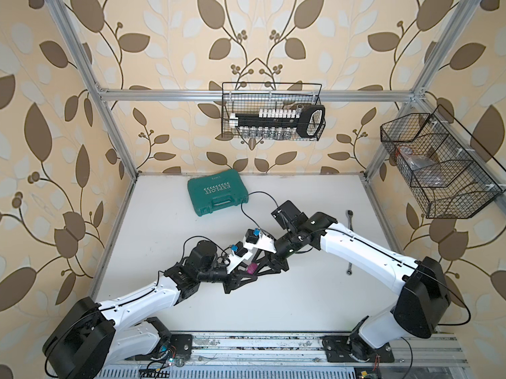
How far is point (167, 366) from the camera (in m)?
0.717
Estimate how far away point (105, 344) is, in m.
0.414
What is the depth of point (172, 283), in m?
0.593
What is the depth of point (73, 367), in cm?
40.7
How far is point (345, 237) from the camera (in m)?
0.536
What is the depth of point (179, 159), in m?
1.202
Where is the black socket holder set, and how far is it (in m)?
(268, 124), 0.851 m
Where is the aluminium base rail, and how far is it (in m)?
(441, 358), 0.736 m
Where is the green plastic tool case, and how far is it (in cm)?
(214, 192), 109.6 cm
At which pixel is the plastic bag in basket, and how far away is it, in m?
(426, 171), 0.711 m
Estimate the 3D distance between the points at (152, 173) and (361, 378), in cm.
116.9
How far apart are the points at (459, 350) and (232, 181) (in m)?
0.968
